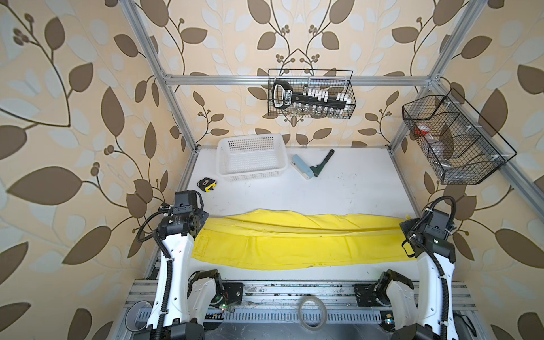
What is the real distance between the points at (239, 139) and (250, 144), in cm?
6.6
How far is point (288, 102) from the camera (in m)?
0.892
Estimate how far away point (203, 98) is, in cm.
102.7
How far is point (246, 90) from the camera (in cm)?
98.9
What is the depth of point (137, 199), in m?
0.807
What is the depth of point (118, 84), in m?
0.705
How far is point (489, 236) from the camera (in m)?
0.681
